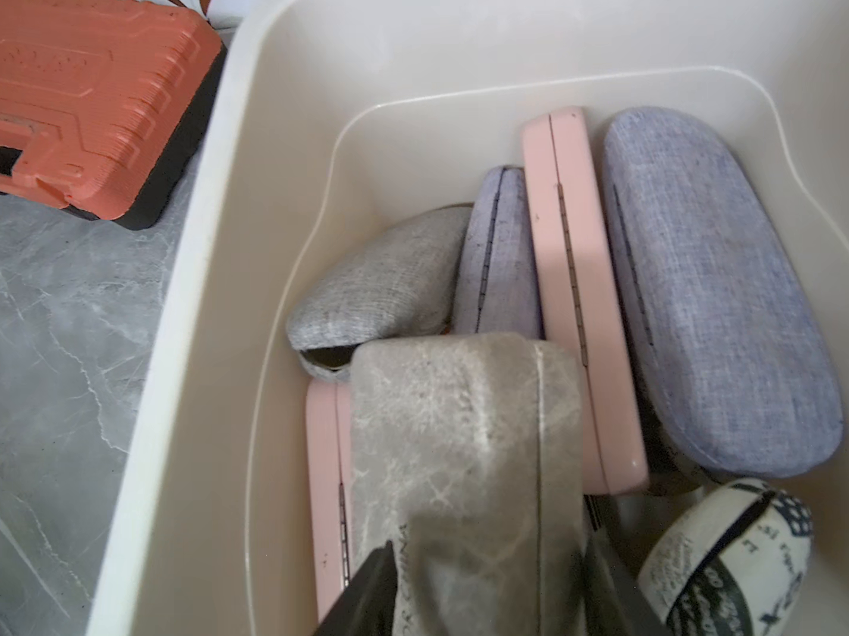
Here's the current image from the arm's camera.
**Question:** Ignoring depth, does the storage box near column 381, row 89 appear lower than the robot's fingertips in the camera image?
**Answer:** no

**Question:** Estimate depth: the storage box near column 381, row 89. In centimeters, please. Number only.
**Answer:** 19.0

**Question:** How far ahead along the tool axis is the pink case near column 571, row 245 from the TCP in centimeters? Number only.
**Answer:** 10.2

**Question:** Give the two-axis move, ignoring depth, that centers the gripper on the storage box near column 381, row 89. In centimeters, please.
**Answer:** 4.7 to the left; 10.3 up

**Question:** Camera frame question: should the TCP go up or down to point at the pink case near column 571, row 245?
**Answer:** up

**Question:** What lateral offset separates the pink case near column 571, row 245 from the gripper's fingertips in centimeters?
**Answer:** 3.8 to the right

